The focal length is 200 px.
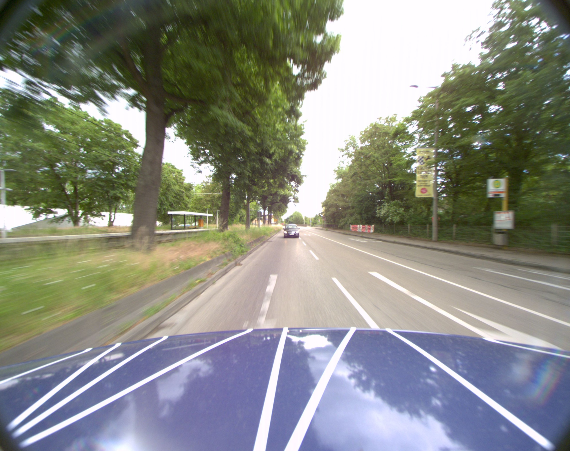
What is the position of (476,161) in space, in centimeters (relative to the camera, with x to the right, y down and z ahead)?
(1080, -373, 1135)

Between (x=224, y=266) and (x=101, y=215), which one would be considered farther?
(x=101, y=215)

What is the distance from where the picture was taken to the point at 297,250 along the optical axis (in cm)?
1241

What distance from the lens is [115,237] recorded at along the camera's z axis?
1654 cm

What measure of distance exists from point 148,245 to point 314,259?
6.38 meters

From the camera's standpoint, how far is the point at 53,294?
9.56 feet

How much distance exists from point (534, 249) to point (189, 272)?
14.2 meters

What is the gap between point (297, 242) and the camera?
17.6 meters

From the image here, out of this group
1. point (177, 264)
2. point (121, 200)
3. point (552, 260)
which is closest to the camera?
point (177, 264)

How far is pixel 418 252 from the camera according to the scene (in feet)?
37.9

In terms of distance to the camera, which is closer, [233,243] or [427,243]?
[233,243]

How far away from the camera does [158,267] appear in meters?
4.98

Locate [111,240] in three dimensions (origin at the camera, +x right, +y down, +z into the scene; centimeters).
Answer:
(-1481, 109, 1696)

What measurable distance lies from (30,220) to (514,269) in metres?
43.1

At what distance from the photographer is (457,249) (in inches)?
446

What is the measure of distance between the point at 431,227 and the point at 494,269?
39.0ft

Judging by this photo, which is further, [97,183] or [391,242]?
[97,183]

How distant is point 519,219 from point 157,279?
15496 mm

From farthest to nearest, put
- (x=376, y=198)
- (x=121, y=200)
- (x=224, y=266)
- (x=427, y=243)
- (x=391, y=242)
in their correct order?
1. (x=376, y=198)
2. (x=121, y=200)
3. (x=391, y=242)
4. (x=427, y=243)
5. (x=224, y=266)

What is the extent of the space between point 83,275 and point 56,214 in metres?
31.2

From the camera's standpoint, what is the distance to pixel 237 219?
70021mm

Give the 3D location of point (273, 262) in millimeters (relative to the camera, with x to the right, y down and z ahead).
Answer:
(-565, 1537, 8915)

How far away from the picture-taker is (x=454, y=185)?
1808cm
